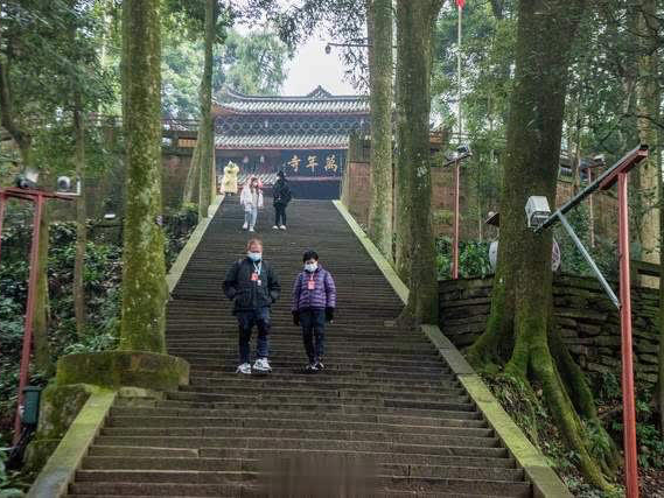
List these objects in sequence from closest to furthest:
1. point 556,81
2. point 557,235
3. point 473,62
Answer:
point 556,81, point 557,235, point 473,62

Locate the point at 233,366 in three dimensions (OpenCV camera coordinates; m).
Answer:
(-1.05, 1.27, 9.01)

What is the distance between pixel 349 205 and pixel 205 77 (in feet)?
19.3

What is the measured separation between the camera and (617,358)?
34.7 ft

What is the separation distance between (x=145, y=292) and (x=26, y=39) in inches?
180

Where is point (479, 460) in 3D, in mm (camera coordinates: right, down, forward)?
(1194, 1716, 6840)

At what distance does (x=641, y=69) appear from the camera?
10.6m

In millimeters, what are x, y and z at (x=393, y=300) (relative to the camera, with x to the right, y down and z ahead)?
(937, 778, 12735)

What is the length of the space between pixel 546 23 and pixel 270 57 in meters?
30.9

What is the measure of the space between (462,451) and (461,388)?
5.67 ft

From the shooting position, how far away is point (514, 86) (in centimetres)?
992

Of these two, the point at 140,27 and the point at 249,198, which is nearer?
the point at 140,27

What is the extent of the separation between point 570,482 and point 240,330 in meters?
3.48

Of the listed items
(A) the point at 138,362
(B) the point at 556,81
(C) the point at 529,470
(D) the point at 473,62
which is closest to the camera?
(C) the point at 529,470

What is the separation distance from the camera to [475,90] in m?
18.1

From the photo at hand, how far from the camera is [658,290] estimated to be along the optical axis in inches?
445

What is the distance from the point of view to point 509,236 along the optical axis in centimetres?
970

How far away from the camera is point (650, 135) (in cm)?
1372

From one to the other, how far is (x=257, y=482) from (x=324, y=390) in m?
2.29

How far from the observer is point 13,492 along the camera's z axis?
5.89 meters

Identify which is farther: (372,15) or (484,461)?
(372,15)

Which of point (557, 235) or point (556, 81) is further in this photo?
point (557, 235)

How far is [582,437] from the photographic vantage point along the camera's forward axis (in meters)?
8.55
